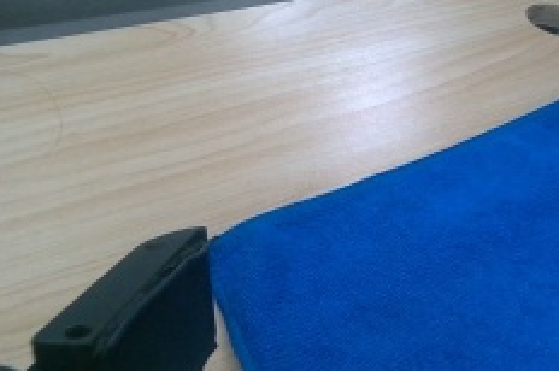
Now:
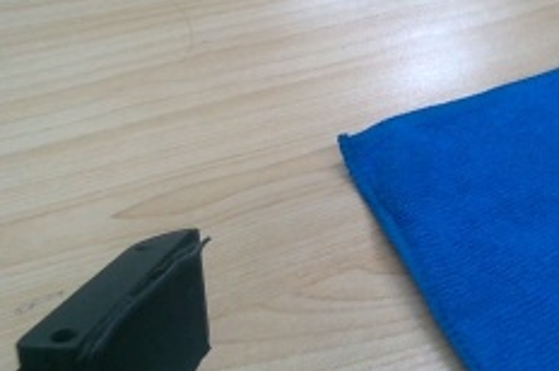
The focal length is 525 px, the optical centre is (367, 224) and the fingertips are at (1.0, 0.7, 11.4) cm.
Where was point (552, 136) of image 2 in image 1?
[414, 229]
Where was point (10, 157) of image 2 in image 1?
out of view
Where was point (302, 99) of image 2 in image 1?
[167, 197]
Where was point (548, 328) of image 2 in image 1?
out of view
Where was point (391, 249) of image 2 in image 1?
[238, 362]
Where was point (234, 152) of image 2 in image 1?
[89, 259]
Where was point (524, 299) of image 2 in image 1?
out of view
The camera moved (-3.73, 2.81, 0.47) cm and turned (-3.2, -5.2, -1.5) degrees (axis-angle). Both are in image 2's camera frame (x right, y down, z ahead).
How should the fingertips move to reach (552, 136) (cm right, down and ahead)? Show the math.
Same point in image 1: (414, 229)
Lens distortion: small
Corrected for the turn = (414, 229) rotated by (3.2, 5.2, 1.5) degrees = (463, 201)
Disparity in x = 463 - 552 = -89 px
Pixels from centre = 463 - 367 = 96 px
Depth = (focal length * move right - pixels from centre * move ahead) / disparity = (525 * (-3.73) - 96 * 0.47) / (-89) = (-1958.25 - 45.12) / (-89) = -2003.37 / (-89) = 22.5 cm
Right of the camera = (x - centre x) * depth / focal length = (552 - 367) * 22.5 / 525 = 7.9 cm
Down from the camera = (y - centre y) * depth / focal length = (136 - 224) * 22.5 / 525 = -3.8 cm
From the fingertips = (right, down, depth) - fingertips = (7.9, -3.8, 22.5) - (1.0, 0.7, 11.4) = (6.9, -4.5, 11.1) cm
Between the fingers? no
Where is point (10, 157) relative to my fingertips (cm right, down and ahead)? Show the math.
Same point in image 1: out of view, so can't triangulate
Depth ~ 20.0 cm
Right of the camera = (x - centre x) * depth / focal length = (10 - 367) * 20.0 / 525 = -13.6 cm
Down from the camera = (y - centre y) * depth / focal length = (157 - 224) * 20.0 / 525 = -2.6 cm
From the fingertips = (right, down, depth) - fingertips = (-13.6, -2.6, 20.0) - (1.0, 0.7, 11.4) = (-14.6, -3.3, 8.6) cm
Between the fingers? no
